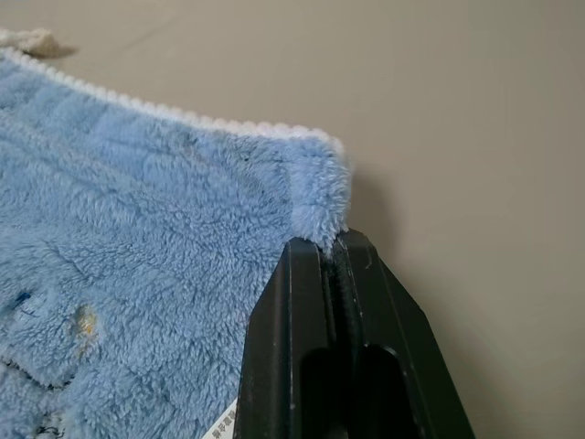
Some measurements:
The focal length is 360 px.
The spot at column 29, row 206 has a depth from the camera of 11.8 cm.
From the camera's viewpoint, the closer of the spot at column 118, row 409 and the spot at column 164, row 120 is the spot at column 118, row 409.
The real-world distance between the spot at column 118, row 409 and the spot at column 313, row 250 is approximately 5.9 cm.
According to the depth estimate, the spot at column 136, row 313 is 9.4 cm from the camera.
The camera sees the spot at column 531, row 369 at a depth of 8.4 cm.
